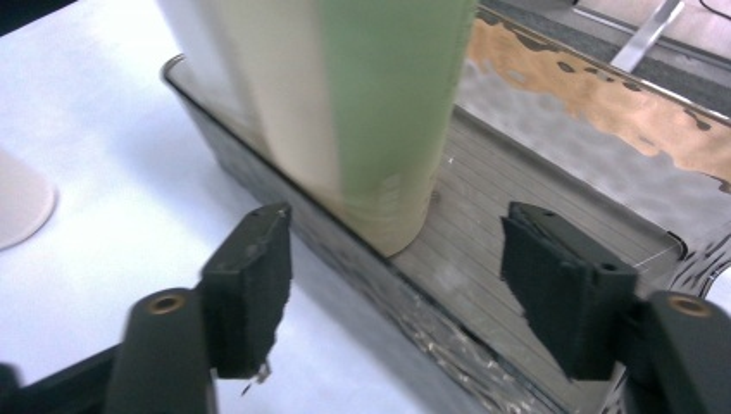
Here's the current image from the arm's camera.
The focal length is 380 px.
- the green bottle at (x=388, y=104) camera range (centimeters): 11.0
- camera-to-tray at (x=485, y=188) distance (centimeters): 23.5
- point (x=162, y=131) z distance from camera (centimeters): 26.9
- point (x=633, y=137) vs point (x=112, y=213) nearer: point (x=633, y=137)
- point (x=711, y=140) range from camera (centimeters): 17.4
